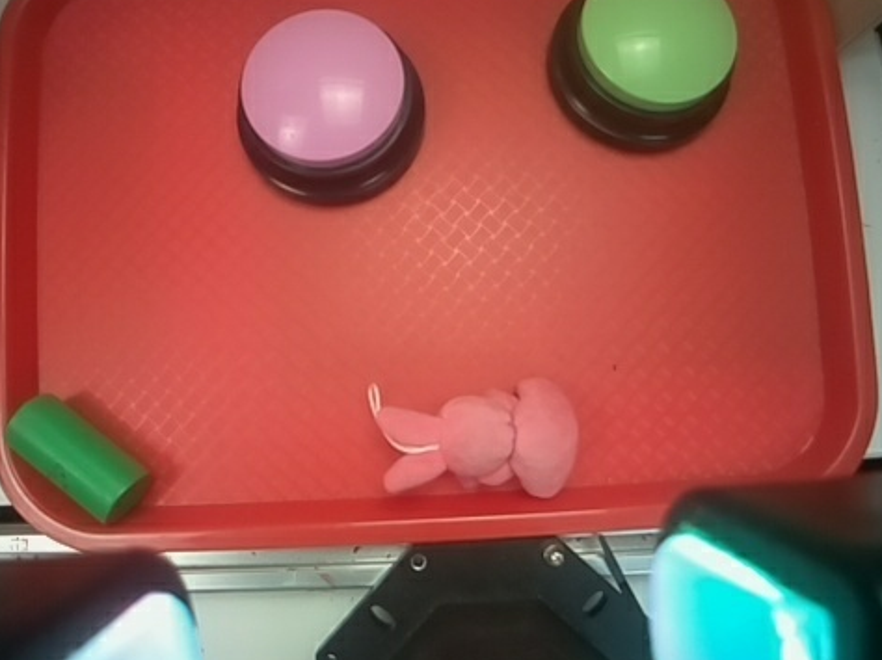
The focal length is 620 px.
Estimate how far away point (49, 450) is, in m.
0.26
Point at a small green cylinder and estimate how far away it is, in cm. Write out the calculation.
Location: (79, 460)
Opposite edges: (17, 409), (136, 505)
Span in pixels = √((136 - 17)² + (505 - 409)²) = 153 px
Actual span ≈ 6.6 cm
Depth = focal length · actual span / span in pixels = 620 · 6.6 / 153 = 26.7 cm
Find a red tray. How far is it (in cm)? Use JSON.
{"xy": [201, 264], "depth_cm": 28.7}
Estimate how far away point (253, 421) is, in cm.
28.3
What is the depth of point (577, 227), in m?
0.29
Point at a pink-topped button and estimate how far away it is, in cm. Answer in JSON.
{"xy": [328, 101], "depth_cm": 25.2}
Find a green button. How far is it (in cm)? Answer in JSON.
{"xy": [654, 49], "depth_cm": 25.2}
